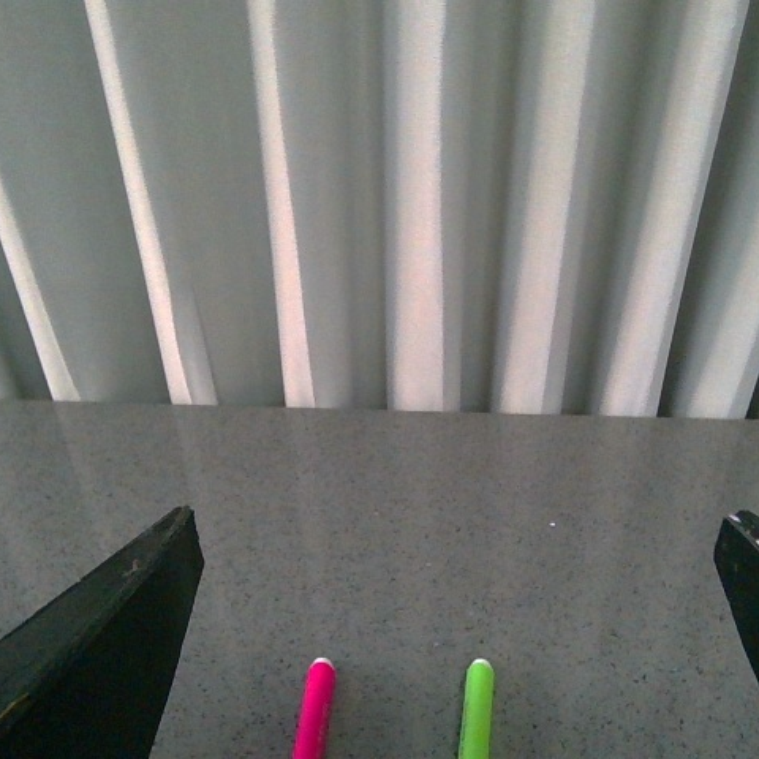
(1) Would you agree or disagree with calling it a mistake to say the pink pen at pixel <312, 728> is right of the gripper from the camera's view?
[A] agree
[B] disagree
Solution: [A] agree
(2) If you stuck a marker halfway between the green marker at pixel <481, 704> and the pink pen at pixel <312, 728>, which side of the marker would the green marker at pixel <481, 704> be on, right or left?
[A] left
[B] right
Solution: [B] right
